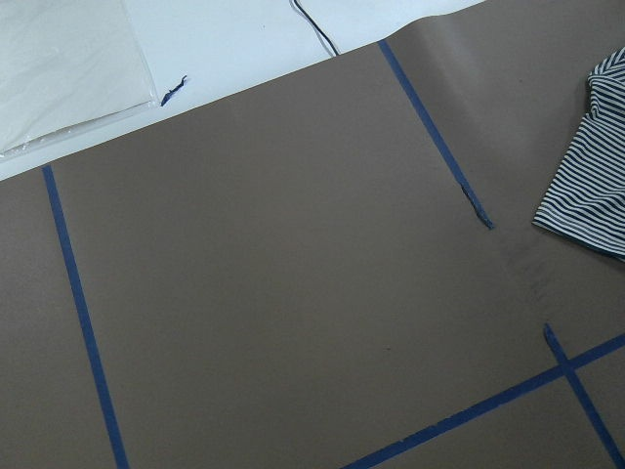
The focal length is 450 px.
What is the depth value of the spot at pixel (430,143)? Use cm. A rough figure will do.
~49 cm
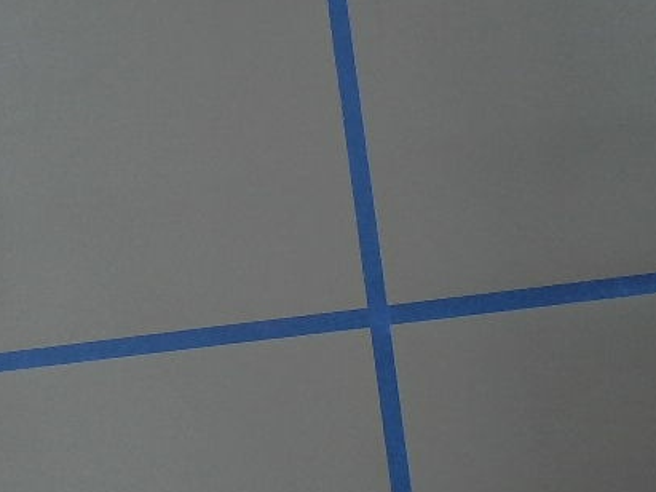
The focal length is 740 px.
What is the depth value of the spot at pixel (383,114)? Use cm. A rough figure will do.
~39 cm
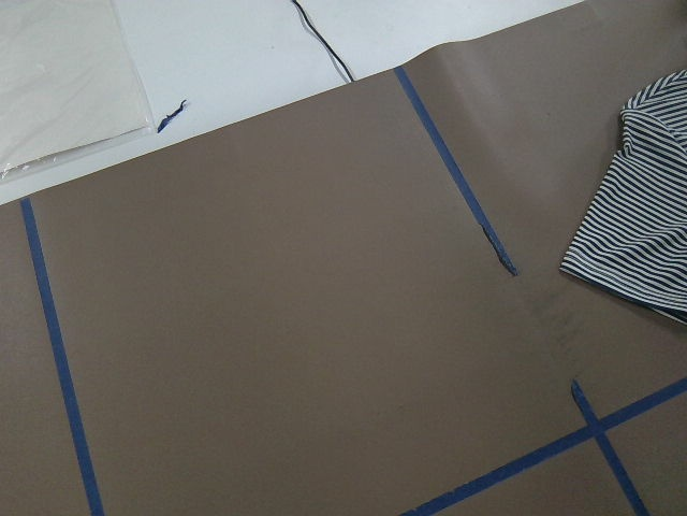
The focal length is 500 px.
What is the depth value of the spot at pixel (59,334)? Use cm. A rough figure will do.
~45 cm
